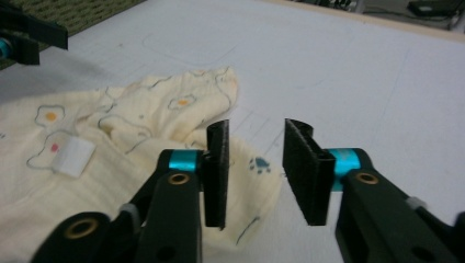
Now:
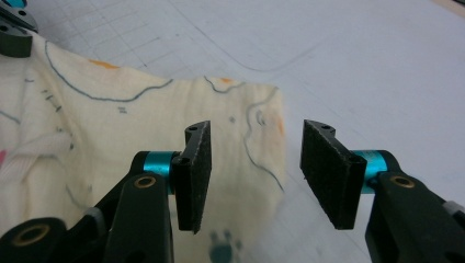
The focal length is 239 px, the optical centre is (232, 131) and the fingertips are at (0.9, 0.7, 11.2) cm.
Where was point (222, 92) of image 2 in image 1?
[199, 75]
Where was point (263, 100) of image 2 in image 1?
[223, 75]
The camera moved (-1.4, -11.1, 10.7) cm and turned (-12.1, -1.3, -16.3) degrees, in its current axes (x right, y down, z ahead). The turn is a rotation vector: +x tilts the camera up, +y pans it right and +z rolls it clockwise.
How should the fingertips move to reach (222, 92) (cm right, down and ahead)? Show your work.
Match in image 1: (199, 75)
Lens distortion: small
Without the rotation = (199, 75) rotated by (12.1, 1.3, 16.3) degrees = (228, 12)
Shift in y = 12 − 92 = -80 px
Pixels from centre = 12 − 131 = -119 px
Depth = (focal length × move down − pixels from centre × move ahead) / shift = (239 × (-11.1) − (-119) × 10.7) / (-80) = (-2652.9 − (-1273.3)) / (-80) = -1379.6 / (-80) = 17.2 cm
Right of the camera = (x − centre x) × depth / focal length = (222 − 232) × 17.2 / 239 = -0.7 cm
Down from the camera = (y − centre y) × depth / focal length = (92 − 131) × 17.2 / 239 = -2.8 cm
Offset = (right, down, depth) − fingertips = (-0.7, -2.8, 17.2) − (0.9, 0.7, 11.2) = (-1.6, -3.5, 6.0) cm
Would closing now pinch that exact spot? no
